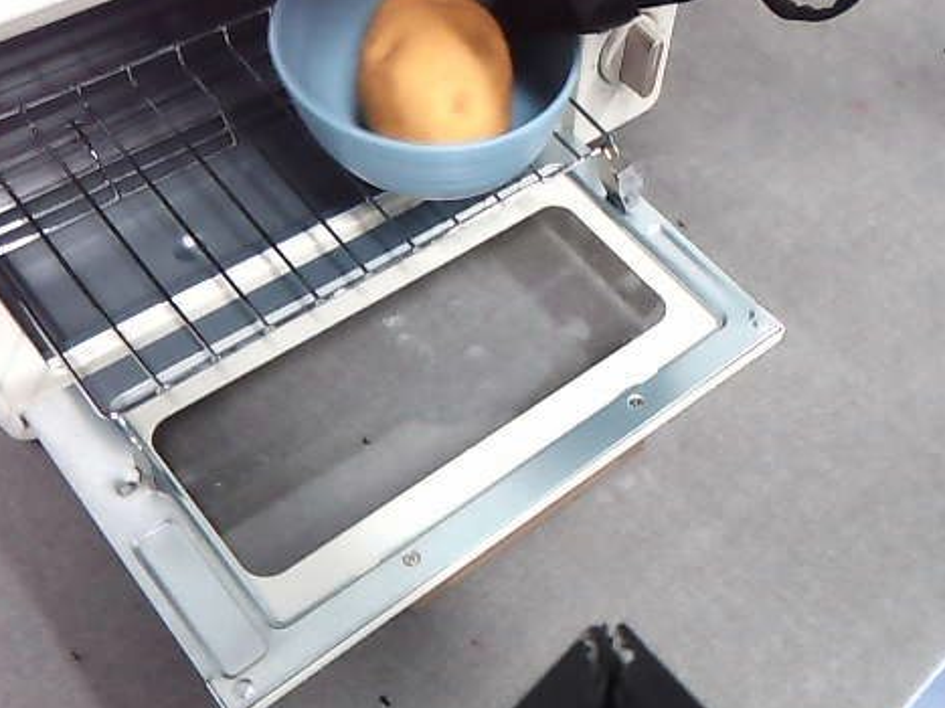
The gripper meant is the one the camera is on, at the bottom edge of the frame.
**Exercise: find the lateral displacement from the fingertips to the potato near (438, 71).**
6.5 centimetres left.

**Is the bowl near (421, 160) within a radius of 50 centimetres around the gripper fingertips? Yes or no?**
Yes.

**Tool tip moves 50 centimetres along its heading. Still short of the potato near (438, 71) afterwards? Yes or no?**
No.

